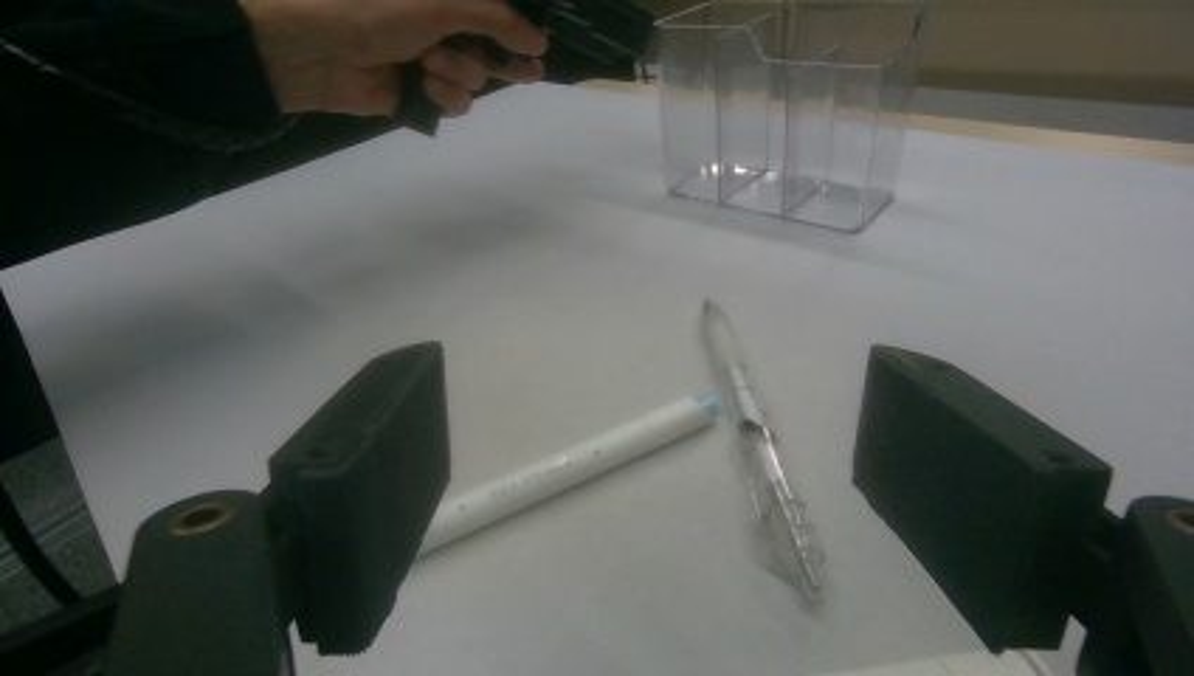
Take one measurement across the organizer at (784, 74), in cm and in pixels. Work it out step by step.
Real size ≈ 13.1 cm
Edge pixels: (663, 115), (905, 115)
Size in the image = 905 − 663 = 242 px
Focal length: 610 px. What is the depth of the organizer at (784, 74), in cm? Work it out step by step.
Distance from the camera = focal length × real size / size in the image = 610 × 13.1 / 242 = 33.0 cm
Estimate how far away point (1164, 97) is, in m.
1.321
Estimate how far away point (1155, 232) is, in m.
0.295
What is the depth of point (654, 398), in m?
0.244
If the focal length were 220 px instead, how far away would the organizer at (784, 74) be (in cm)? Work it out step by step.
Distance from the camera = focal length × real size / size in the image = 220 × 13.1 / 242 = 11.9 cm
